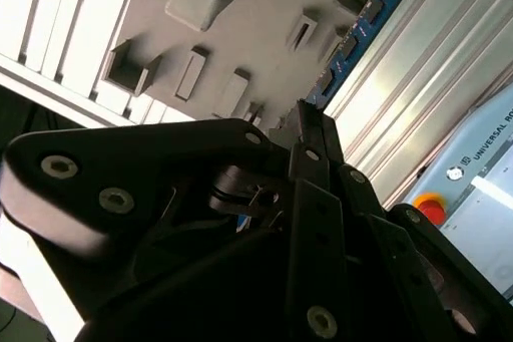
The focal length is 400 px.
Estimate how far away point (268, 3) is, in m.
0.37
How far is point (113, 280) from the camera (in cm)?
7.1
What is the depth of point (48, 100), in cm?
44.0
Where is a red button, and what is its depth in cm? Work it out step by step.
Location: (429, 205)
Opposite edges: (424, 201), (444, 222)
Size in pixels = √((444 - 424)² + (222 - 201)²) = 29 px
Physical size ≈ 3.1 cm
Distance from the camera = focal length × physical size / size in pixels = 400 × 3.1 / 29 = 42.8 cm
